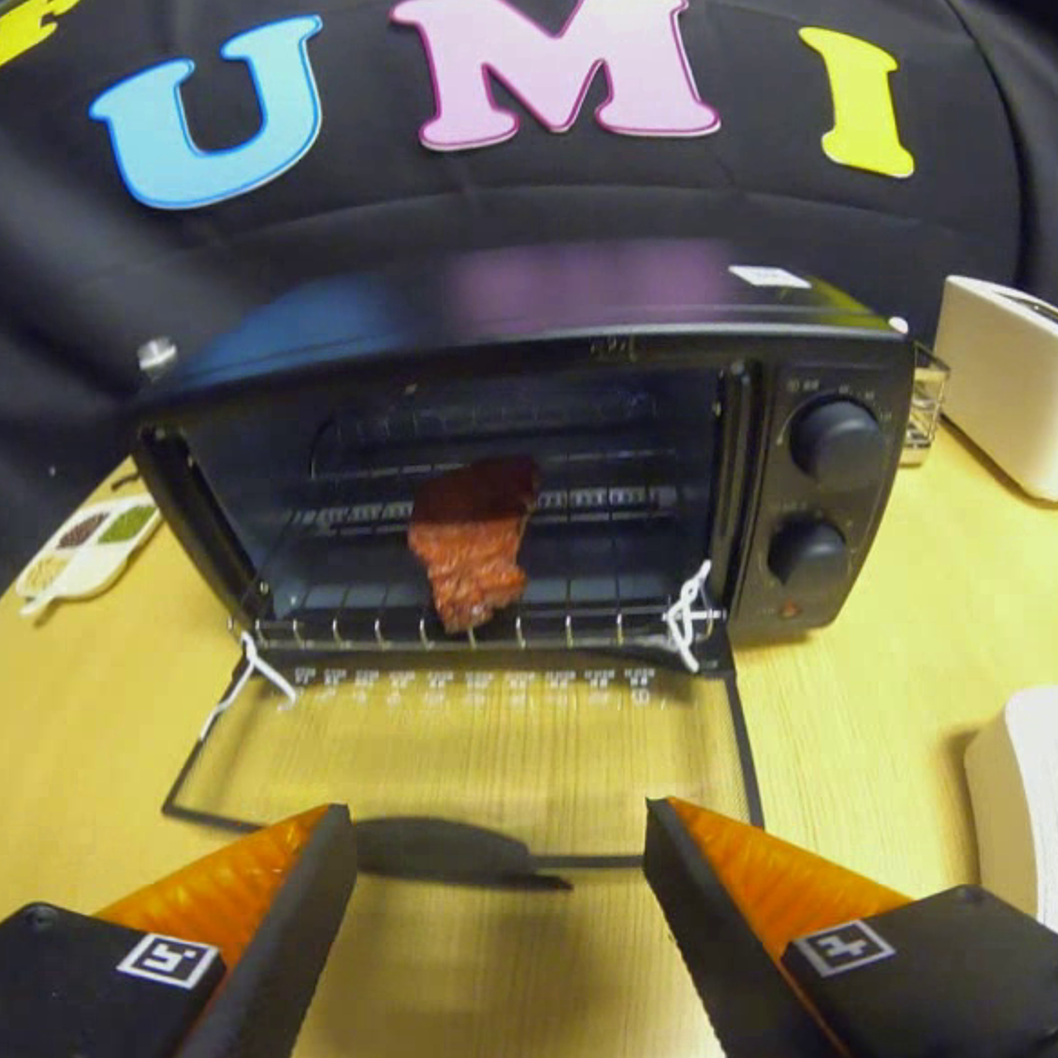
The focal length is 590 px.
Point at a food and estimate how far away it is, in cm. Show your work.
Location: (473, 542)
Opposite edges: (408, 545), (520, 545)
Size in the image = 520 - 408 = 112 px
True size ≈ 5.3 cm
Depth = focal length · true size / size in the image = 590 · 5.3 / 112 = 27.9 cm
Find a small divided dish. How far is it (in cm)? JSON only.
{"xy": [89, 551], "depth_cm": 47.2}
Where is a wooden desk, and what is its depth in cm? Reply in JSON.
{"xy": [944, 624], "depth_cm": 27.6}
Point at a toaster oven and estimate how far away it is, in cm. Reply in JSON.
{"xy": [528, 461], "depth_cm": 32.9}
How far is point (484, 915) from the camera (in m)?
0.21
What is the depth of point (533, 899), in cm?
21.2
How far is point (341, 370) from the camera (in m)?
0.20
